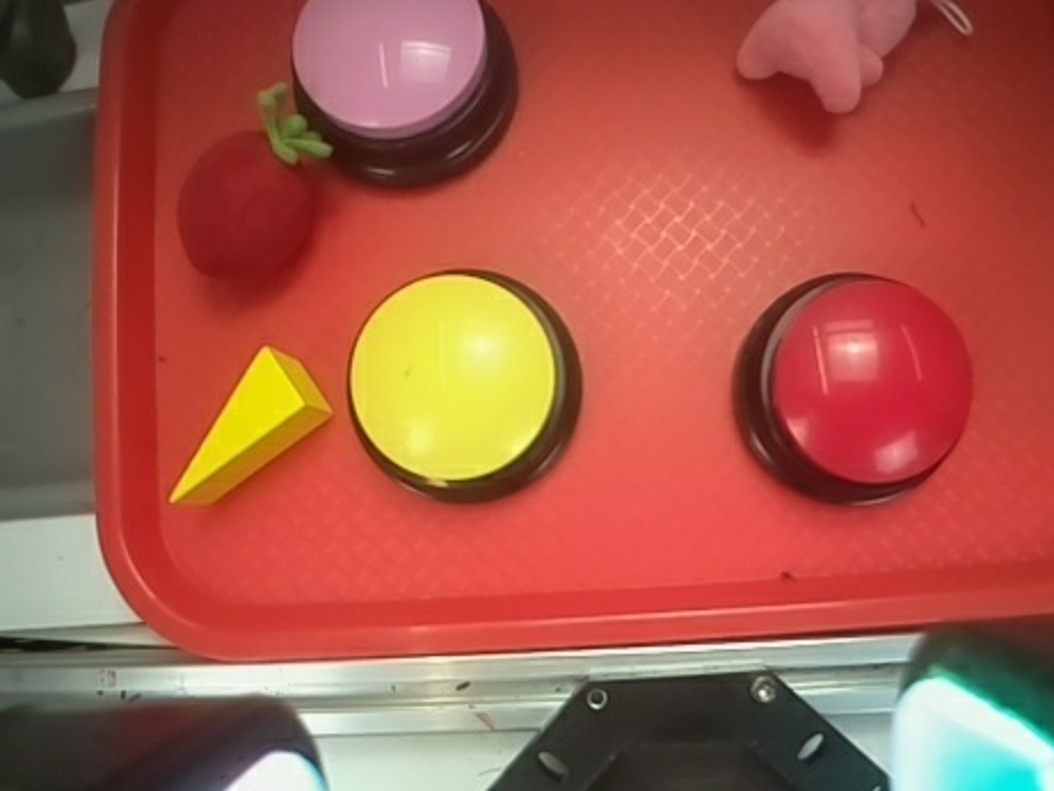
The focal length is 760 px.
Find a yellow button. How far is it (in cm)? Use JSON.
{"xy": [460, 378], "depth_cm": 26.1}
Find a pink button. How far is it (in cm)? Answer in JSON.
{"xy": [394, 51], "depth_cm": 26.7}
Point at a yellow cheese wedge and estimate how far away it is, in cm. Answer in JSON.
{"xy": [250, 426], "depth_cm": 27.1}
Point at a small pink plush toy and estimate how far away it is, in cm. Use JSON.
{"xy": [847, 42], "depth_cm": 27.0}
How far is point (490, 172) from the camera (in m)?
0.29
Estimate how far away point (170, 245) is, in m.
0.29
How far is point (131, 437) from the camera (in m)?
0.28
